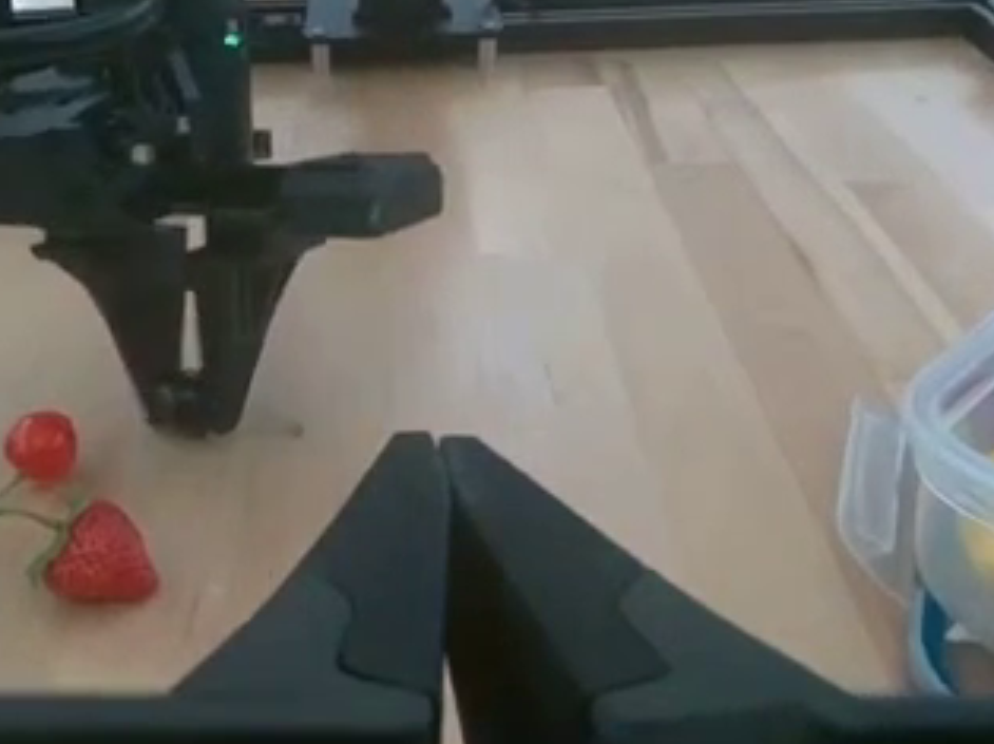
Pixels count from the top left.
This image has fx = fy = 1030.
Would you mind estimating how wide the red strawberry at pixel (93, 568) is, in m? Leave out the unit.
0.03
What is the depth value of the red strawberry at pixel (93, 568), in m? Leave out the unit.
0.31
